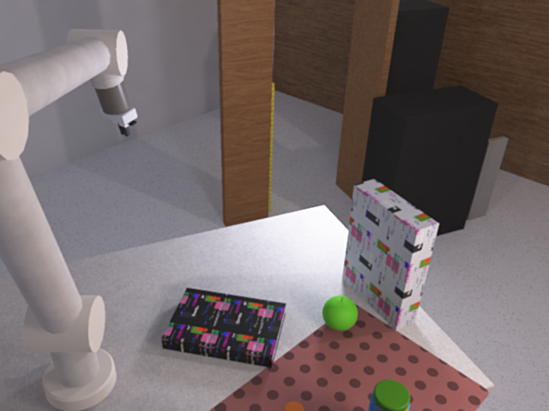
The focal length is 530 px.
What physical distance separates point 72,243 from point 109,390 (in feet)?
5.911

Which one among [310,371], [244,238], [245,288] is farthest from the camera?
[244,238]

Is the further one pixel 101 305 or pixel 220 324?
pixel 220 324

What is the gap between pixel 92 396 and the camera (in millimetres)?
957

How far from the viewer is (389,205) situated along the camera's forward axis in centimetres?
108.5

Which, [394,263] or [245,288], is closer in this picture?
[394,263]

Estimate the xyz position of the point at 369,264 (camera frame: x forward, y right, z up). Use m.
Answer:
(1.181, 0.213, -0.132)

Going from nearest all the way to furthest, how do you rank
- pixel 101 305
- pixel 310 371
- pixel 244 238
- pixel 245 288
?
pixel 101 305 < pixel 310 371 < pixel 245 288 < pixel 244 238

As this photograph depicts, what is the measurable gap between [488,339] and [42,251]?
1.947 m

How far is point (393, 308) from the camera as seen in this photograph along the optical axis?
114.4 cm

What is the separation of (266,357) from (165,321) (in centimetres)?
25.5

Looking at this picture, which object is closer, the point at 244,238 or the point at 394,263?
the point at 394,263

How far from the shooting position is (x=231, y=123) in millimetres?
2494

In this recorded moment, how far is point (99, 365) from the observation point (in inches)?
39.47

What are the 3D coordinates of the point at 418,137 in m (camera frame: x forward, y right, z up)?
(2.366, 0.646, 0.306)

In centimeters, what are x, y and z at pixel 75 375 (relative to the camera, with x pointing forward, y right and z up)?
(95.1, -35.9, -30.7)

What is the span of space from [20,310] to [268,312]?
0.556m

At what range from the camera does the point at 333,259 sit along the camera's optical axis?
1.367 metres

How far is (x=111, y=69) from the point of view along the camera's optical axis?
3.796ft

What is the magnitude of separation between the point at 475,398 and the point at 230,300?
21.13 inches

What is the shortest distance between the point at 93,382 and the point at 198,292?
303 mm

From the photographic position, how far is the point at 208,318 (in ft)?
3.701

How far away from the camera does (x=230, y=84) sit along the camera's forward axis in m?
2.389
